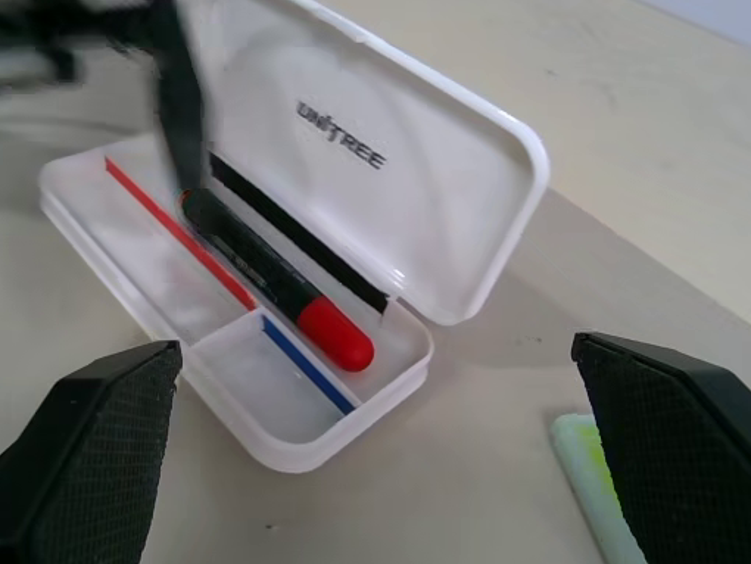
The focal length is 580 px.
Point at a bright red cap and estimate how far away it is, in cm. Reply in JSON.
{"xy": [330, 329], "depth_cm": 25.2}
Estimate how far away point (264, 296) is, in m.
0.272
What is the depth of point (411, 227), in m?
0.257
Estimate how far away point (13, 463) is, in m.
0.062
